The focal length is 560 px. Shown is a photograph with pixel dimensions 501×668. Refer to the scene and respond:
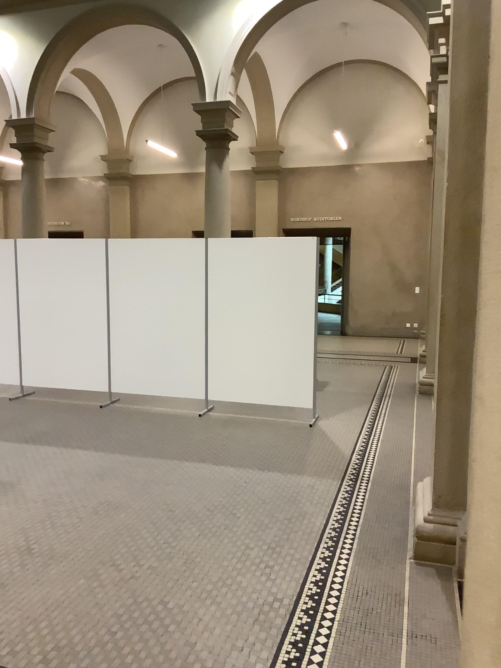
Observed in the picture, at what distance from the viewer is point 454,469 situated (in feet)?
9.91

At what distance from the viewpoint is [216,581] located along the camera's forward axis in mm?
2811

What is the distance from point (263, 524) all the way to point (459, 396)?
1.40 meters

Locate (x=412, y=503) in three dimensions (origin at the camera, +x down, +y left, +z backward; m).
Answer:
(1.11, -1.02, -3.50)

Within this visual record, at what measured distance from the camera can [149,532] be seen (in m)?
3.31

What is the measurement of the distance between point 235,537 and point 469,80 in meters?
2.87

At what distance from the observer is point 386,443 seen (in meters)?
4.88

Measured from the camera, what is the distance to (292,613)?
2570mm

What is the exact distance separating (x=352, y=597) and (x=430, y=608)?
1.19 ft

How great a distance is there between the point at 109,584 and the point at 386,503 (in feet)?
6.26

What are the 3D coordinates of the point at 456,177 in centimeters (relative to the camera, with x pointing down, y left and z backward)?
(-83, -115, -308)

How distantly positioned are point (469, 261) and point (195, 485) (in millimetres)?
2400

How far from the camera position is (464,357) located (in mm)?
3133

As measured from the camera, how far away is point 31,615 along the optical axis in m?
2.53

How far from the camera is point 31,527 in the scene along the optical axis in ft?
11.0

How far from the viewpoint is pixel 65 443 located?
4.77 meters

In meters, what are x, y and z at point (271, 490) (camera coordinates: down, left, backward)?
(1.16, -0.16, -3.95)
